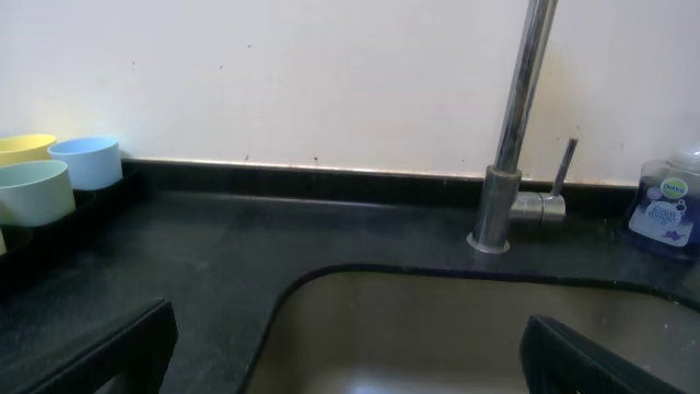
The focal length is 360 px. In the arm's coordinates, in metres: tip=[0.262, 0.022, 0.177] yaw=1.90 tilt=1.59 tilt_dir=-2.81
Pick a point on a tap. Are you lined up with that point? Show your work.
Tap: pixel (506, 204)
Going straight down, the gripper lands: below the image
Gap right in the image ≈ 0.170 m
Gap up in the image ≈ 0.280 m
Image right, in the arm's axes = (cos(yaw), sin(yaw)) = (cos(1.90), sin(1.90)) = (-0.323, 0.946)
Image up, in the arm's axes = (-sin(yaw), cos(yaw)) = (-0.946, -0.323)
Move = gap right × image right + gap up × image up = 0.170 × (-0.323, 0.946) + 0.280 × (-0.946, -0.323) = (-0.320, 0.070) m
New position = tip + move = (0.262, 0.022) + (-0.320, 0.070) = (-0.058, 0.092) m
Length of the move = √((-0.320)² + 0.070²) = 0.328 m
Lined up (within 0.02 m)? 0.328 ≥ 0.02, so no
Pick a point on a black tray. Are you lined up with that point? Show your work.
Black tray: pixel (39, 245)
Going straight down, the gripper lands: below the image
Gap right in the image ≈ -0.322 m
Gap up in the image ≈ 0.223 m
Image right, in the arm's axes = (cos(yaw), sin(yaw)) = (cos(1.90), sin(1.90)) = (-0.323, 0.946)
Image up, in the arm's axes = (-sin(yaw), cos(yaw)) = (-0.946, -0.323)
Move = gap right × image right + gap up × image up = -0.322 × (-0.323, 0.946) + 0.223 × (-0.946, -0.323) = (-0.107, -0.377) m
New position = tip + move = (0.262, 0.022) + (-0.107, -0.377) = (0.155, -0.355) m
Length of the move = √((-0.107)² + (-0.377)²) = 0.392 m
Lined up (within 0.02 m)? 0.392 ≥ 0.02, so no
